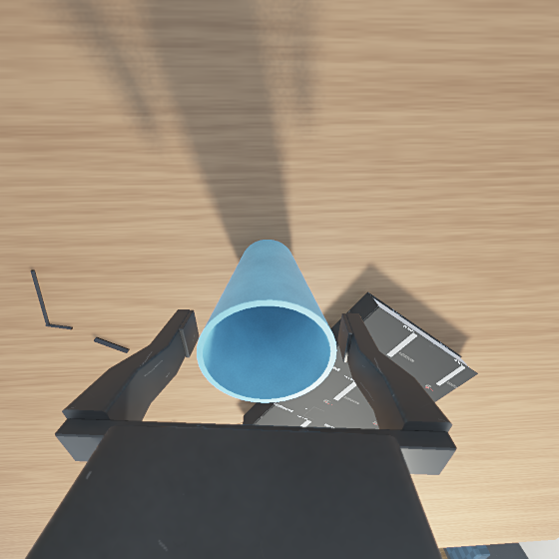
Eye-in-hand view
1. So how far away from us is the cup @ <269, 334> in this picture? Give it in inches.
6.9
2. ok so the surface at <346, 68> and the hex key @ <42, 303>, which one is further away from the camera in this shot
hex key @ <42, 303>
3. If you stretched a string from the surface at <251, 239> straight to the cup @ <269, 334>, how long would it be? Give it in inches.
3.3
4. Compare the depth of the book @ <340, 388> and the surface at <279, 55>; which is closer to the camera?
surface at <279, 55>
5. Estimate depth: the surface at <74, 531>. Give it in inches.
2.1
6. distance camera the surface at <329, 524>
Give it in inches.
2.2
